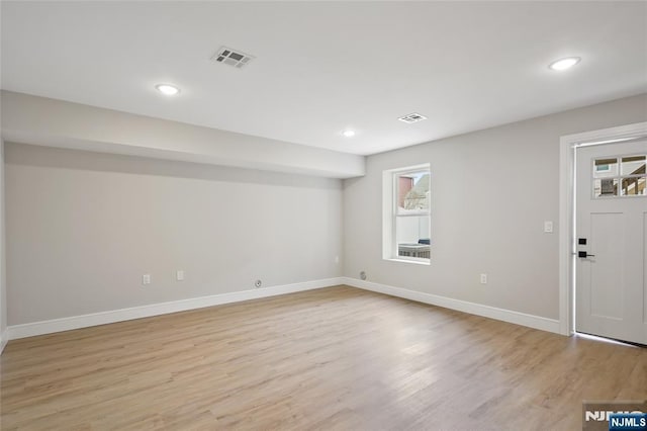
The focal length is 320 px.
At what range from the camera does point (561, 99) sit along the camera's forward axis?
11.0 ft

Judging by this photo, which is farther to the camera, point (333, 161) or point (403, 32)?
point (333, 161)

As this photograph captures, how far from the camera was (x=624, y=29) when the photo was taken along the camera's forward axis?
2.14m

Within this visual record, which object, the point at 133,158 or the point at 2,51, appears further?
the point at 133,158

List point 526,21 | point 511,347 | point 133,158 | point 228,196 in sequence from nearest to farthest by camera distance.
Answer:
point 526,21
point 511,347
point 133,158
point 228,196

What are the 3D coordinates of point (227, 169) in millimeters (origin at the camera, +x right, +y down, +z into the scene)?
(-1563, -752, 5172)

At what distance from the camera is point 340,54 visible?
2.47 m

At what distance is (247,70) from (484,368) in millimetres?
3335

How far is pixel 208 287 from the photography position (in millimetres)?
4945

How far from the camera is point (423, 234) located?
5855 millimetres

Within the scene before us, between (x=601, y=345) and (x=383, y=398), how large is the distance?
8.60ft

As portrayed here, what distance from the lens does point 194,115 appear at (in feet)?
12.7

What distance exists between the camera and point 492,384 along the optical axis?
252 cm

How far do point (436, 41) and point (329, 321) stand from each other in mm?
3330

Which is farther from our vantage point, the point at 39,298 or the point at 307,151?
the point at 307,151

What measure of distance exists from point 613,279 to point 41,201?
257 inches

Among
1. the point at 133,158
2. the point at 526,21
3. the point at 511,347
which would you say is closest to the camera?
the point at 526,21

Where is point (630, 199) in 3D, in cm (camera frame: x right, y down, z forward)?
(323, -16, 332)

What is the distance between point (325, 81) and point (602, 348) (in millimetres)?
3844

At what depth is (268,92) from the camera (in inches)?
125

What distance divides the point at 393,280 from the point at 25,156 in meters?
5.42

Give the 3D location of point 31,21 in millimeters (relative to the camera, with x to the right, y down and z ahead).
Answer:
(-1888, -1253, 2047)

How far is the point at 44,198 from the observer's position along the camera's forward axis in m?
3.76
